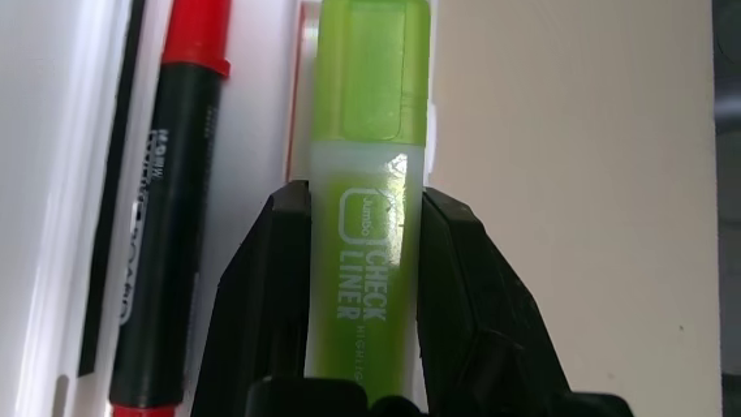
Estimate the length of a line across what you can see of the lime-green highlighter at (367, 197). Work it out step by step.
True size ≈ 2.3 cm
Opposite edges: (312, 195), (420, 199)
Size in the image = √((420 − 312)² + (199 − 195)²) = 108 px
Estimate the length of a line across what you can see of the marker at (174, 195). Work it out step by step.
True size ≈ 1.7 cm
Opposite edges: (139, 190), (205, 200)
Size in the image = √((205 − 139)² + (200 − 190)²) = 67 px
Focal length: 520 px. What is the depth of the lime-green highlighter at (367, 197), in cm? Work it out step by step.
Distance from the camera = focal length × true size ÷ size in the image = 520 × 2.3 ÷ 108 = 11.1 cm
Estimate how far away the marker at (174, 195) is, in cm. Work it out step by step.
Distance from the camera = focal length × true size ÷ size in the image = 520 × 1.7 ÷ 67 = 13.2 cm
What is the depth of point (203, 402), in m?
0.069
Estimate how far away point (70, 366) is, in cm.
12.8
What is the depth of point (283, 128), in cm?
14.6
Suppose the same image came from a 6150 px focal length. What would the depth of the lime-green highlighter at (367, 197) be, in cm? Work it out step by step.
Distance from the camera = focal length × true size ÷ size in the image = 6150 × 2.3 ÷ 108 = 131.0 cm
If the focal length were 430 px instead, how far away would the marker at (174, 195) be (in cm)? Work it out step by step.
Distance from the camera = focal length × true size ÷ size in the image = 430 × 1.7 ÷ 67 = 10.9 cm
